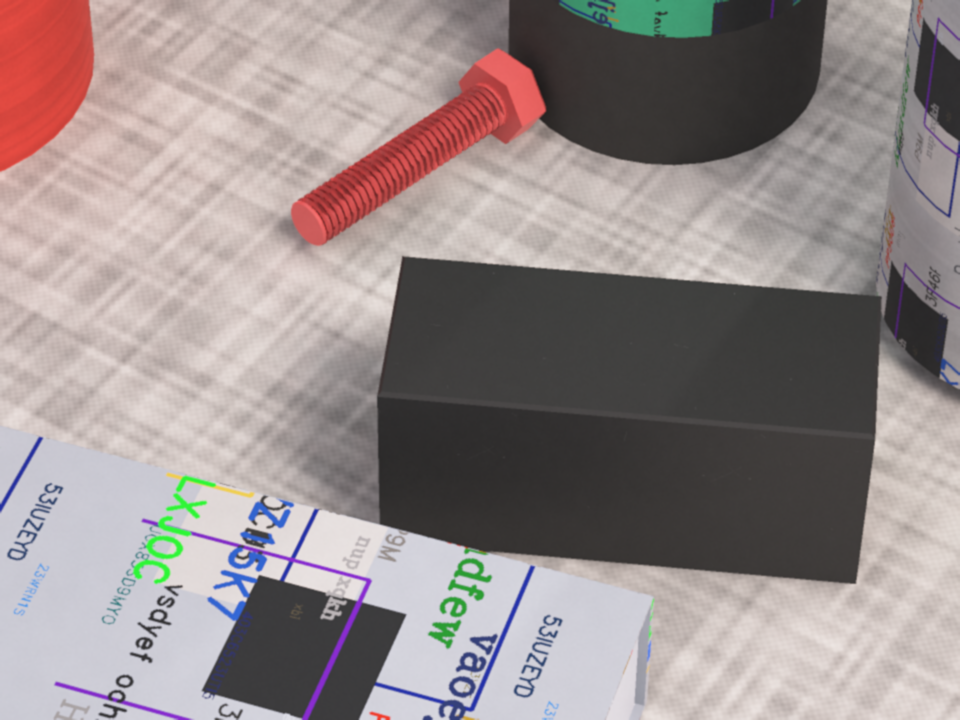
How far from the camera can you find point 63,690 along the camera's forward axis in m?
0.67

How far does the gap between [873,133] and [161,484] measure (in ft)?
0.71

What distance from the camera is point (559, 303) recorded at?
2.393ft

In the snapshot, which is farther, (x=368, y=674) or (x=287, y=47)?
(x=287, y=47)

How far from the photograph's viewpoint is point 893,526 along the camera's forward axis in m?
0.75

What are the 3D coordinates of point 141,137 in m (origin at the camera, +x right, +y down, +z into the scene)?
(-0.080, -0.053, 0.832)

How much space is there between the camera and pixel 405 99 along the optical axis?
0.84 m

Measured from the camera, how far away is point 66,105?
831mm

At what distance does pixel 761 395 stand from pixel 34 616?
0.502 ft

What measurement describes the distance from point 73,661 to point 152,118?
196 mm

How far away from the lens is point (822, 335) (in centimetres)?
72.4

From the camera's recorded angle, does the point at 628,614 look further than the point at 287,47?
No

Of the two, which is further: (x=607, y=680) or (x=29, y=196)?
(x=29, y=196)

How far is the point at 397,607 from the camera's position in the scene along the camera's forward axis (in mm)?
689

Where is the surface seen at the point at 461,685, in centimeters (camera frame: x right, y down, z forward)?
(-0.4, 6.3, 67.5)

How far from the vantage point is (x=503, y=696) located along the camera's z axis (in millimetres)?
674

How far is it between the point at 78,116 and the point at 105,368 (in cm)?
8.4
